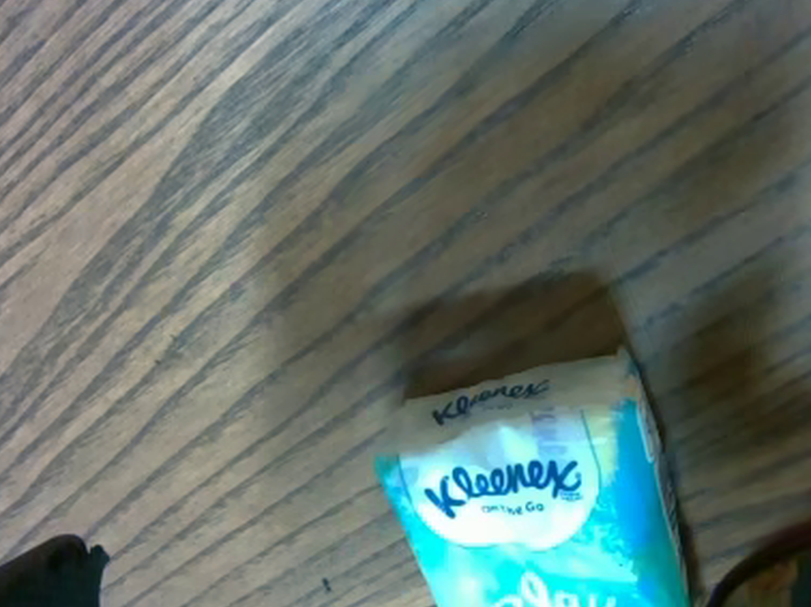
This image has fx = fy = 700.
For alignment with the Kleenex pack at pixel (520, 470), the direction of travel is right.
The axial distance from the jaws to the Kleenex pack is 1.3 inches.
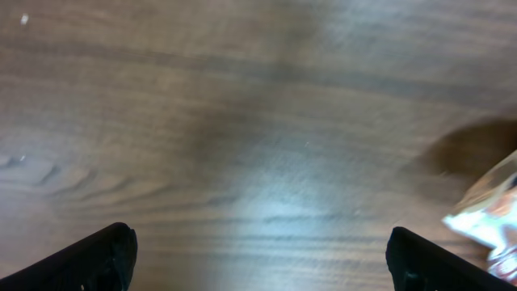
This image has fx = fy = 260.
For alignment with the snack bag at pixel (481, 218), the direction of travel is right.
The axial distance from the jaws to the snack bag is 1.2 inches.
